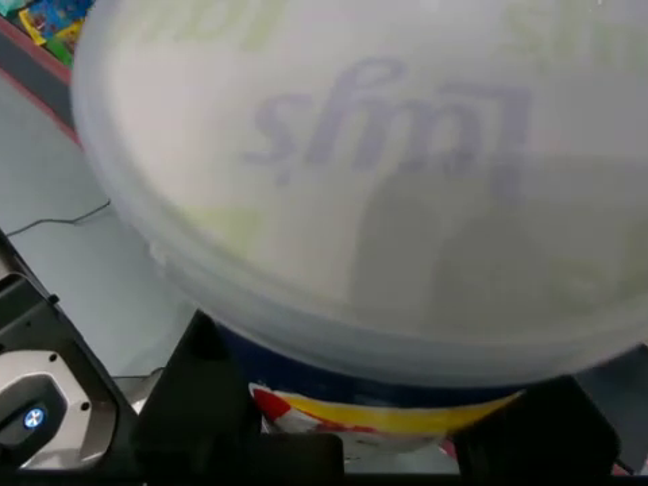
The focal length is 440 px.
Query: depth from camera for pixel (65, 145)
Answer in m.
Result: Roughly 1.547 m.
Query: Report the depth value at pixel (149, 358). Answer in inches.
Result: Roughly 47.0 in.
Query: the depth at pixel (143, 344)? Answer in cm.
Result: Roughly 121.2 cm.
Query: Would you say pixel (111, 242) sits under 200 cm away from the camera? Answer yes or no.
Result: Yes.
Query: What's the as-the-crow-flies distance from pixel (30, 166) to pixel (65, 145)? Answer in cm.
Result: Roughly 14.2 cm.
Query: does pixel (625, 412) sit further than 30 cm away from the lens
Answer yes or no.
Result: Yes.
